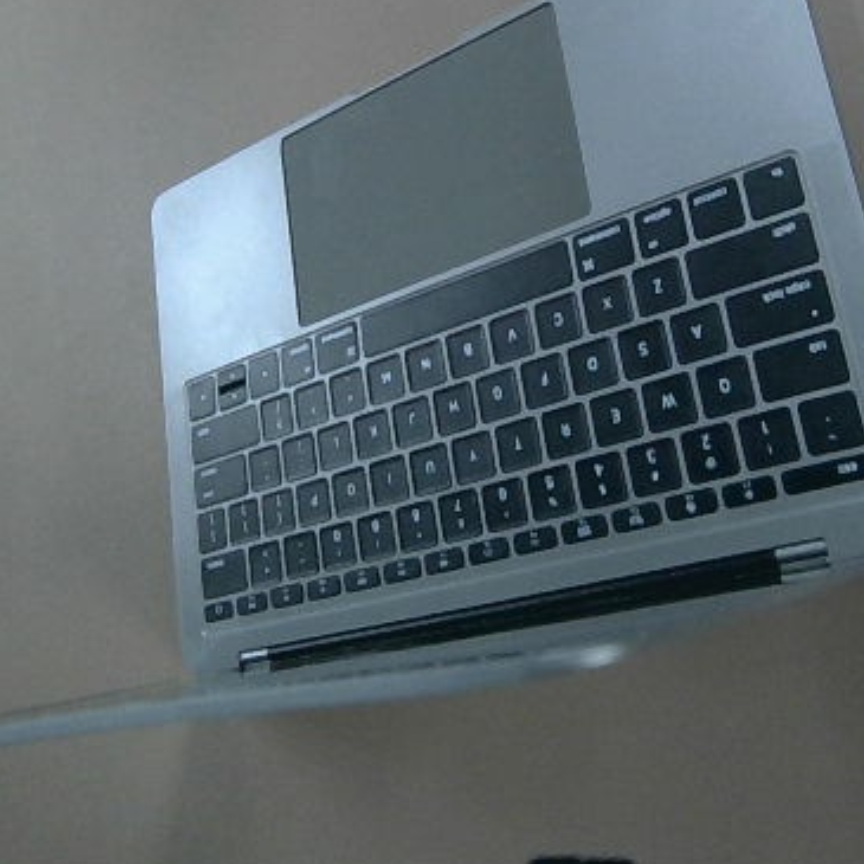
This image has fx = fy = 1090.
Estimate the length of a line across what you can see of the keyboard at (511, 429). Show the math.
Real size ≈ 10.2 cm
Edge pixels: (469, 275), (546, 551)
Apparent size = √((546 − 469)² + (551 − 275)²) = 287 px
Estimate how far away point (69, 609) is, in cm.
50.7
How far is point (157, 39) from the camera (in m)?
0.538
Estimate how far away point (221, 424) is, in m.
0.457
